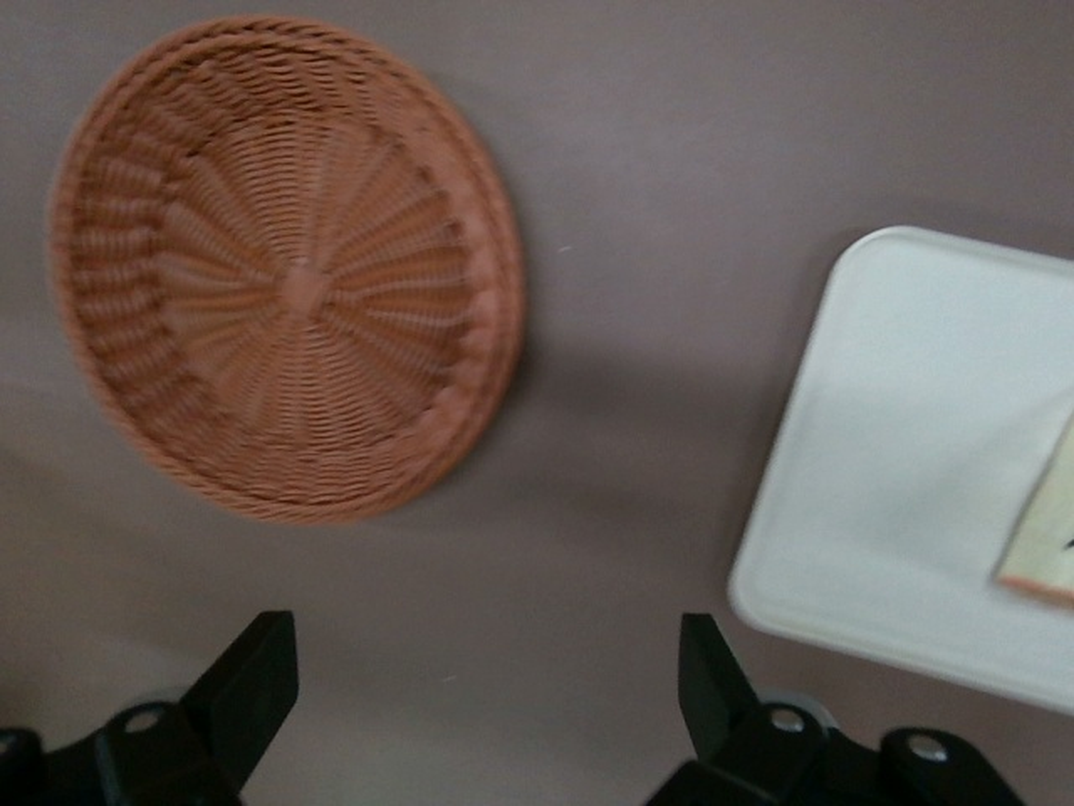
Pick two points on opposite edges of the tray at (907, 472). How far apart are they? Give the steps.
Physical size: about 27.1 cm
Edges: (895, 665), (1009, 251)
Size in the image = sqrt((1009 - 895)^2 + (665 - 251)^2) = 429 px
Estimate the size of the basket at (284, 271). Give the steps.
Physical size: about 28.7 cm
Edges: (120, 74), (457, 464)
Size in the image = sqrt((457 - 120)^2 + (464 - 74)^2) = 515 px
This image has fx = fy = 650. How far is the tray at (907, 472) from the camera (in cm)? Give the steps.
Depth = focal length * physical size / size in the image = 650 * 27.1 / 429 = 41.1 cm
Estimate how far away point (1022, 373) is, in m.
0.381
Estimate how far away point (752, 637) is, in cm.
45.0
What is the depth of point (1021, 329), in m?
0.376
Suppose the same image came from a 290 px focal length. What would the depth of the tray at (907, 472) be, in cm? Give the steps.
Depth = focal length * physical size / size in the image = 290 * 27.1 / 429 = 18.3 cm
